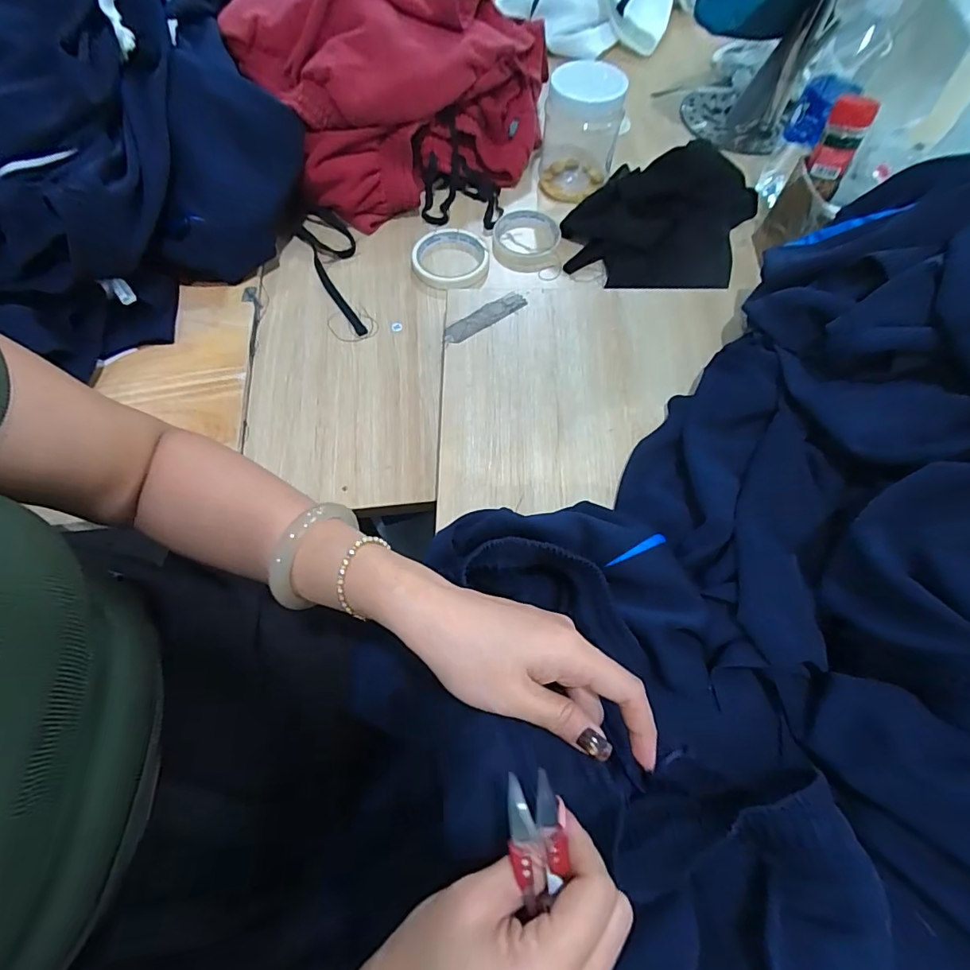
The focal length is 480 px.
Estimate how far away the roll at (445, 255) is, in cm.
60.5
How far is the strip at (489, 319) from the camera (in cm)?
51.7
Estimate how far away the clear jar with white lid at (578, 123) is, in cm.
62.1
